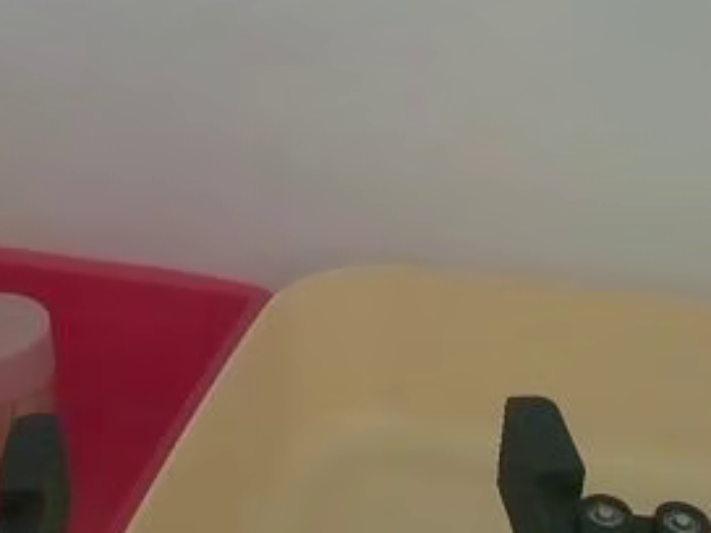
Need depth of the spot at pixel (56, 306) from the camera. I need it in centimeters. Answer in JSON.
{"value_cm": 44.2}

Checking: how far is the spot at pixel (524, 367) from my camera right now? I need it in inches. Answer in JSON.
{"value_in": 17.8}

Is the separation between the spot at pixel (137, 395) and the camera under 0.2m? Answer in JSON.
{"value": false}

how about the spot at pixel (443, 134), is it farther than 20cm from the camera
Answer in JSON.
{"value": true}

